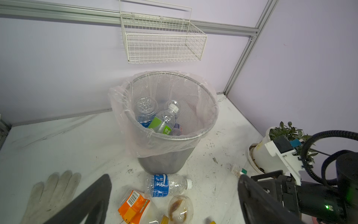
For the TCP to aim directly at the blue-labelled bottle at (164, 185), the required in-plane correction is 1.2 in to the left and 11.5 in down.
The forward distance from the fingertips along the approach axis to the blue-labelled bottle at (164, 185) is 7.7 in.
